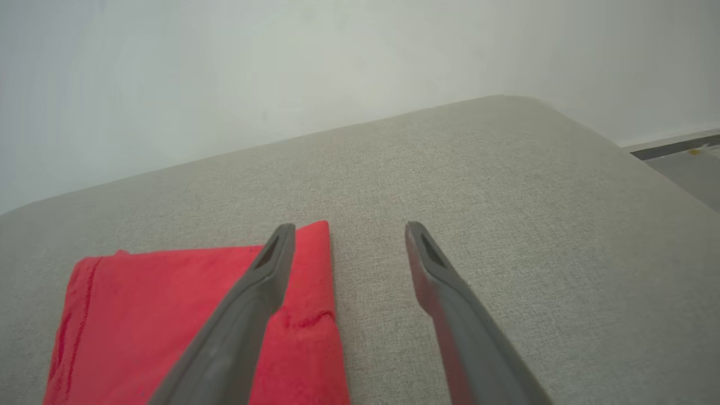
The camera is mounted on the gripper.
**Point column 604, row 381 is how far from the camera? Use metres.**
0.150 metres

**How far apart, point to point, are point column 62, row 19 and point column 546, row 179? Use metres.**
0.772 metres

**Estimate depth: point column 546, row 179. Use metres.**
0.266 metres

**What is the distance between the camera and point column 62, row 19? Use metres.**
0.431 metres

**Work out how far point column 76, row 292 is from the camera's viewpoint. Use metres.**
0.214 metres

